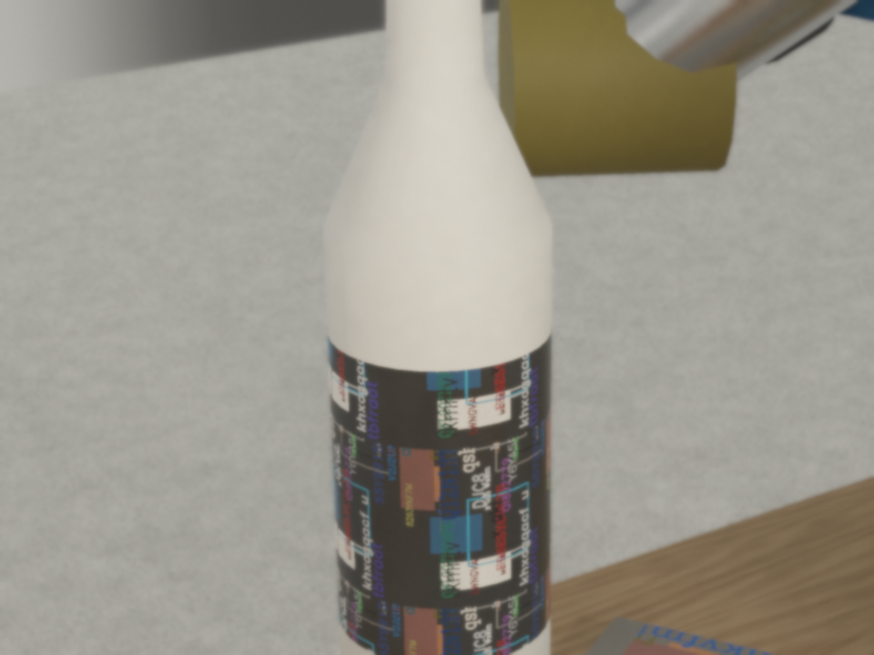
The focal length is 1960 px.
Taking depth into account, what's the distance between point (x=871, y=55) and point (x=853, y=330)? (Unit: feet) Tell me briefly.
About 6.2 feet apart.
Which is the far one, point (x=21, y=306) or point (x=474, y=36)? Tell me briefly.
Point (x=21, y=306) is the more distant one.
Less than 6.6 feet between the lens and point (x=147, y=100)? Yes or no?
no
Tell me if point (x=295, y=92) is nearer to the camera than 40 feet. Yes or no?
yes
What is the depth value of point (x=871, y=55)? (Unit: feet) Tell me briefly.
It's roughly 16.5 feet from the lens.
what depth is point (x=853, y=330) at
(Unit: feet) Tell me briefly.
The depth is 11.0 feet.
